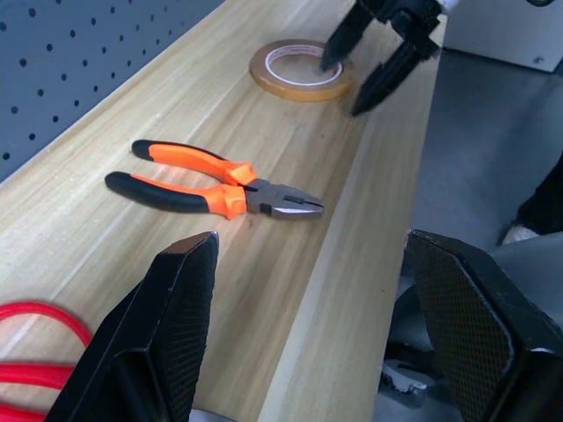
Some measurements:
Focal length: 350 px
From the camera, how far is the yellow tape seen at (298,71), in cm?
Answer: 37.0 cm
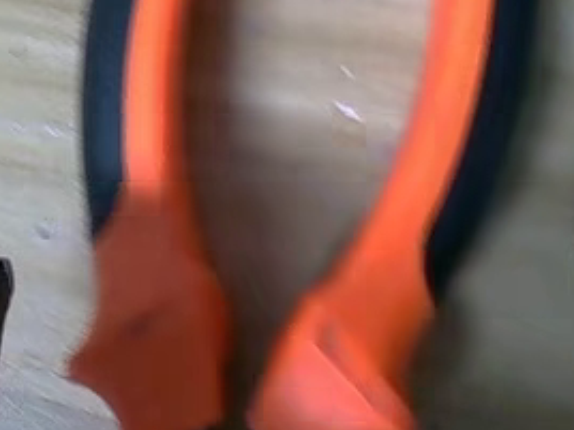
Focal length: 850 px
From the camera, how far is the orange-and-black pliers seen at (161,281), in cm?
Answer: 10.6 cm
